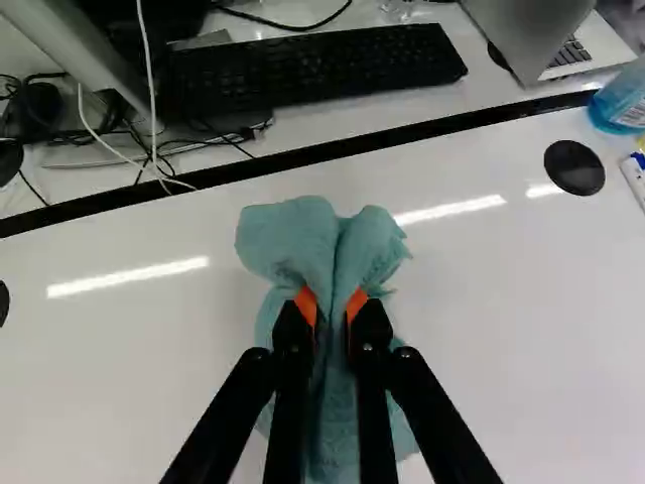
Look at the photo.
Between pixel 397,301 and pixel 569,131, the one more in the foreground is pixel 397,301.
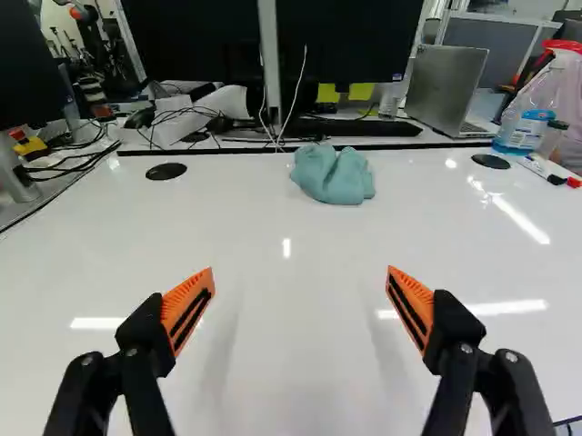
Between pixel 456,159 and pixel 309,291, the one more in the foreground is pixel 309,291.
